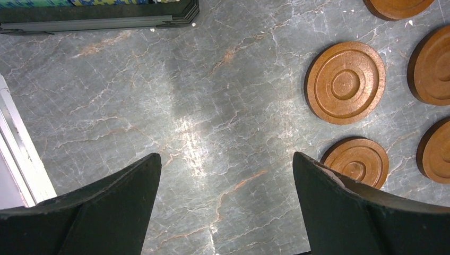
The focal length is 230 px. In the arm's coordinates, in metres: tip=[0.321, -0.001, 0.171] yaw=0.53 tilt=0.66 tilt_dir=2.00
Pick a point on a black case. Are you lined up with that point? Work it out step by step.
Black case: at (35, 20)
Spot straight below the gripper: (216, 115)
Error right in the picture ≈ -0.169 m
Error up in the picture ≈ 0.103 m
Picture right, in the arm's axes = (cos(yaw), sin(yaw)) = (cos(0.53), sin(0.53)) = (0.863, 0.506)
Picture up, in the arm's axes = (-sin(yaw), cos(yaw)) = (-0.506, 0.863)
Move = error right * picture right + error up * picture up = -0.169 * (0.863, 0.506) + 0.103 * (-0.506, 0.863) = (-0.198, 0.003) m
New position = tip + move = (0.321, -0.001) + (-0.198, 0.003) = (0.123, 0.002) m
Length of the move = sqrt((-0.198)^2 + 0.003^2) = 0.198 m
Lined up (within 0.02 m)? 0.198 >= 0.02, so no
